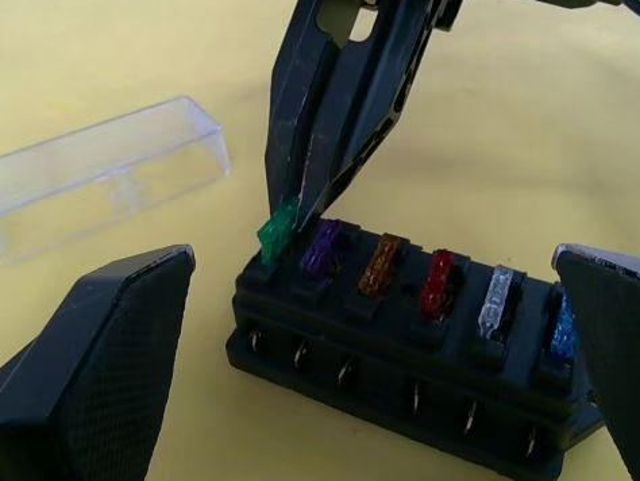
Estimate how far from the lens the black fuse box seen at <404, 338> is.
Maybe 0.140 m.
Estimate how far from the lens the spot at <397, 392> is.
Maybe 0.149 m.
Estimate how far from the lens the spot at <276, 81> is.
Maybe 0.146 m.
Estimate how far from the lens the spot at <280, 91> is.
Maybe 0.144 m.
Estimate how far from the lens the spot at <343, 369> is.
Maybe 0.150 m.
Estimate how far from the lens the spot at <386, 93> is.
Maybe 0.135 m.
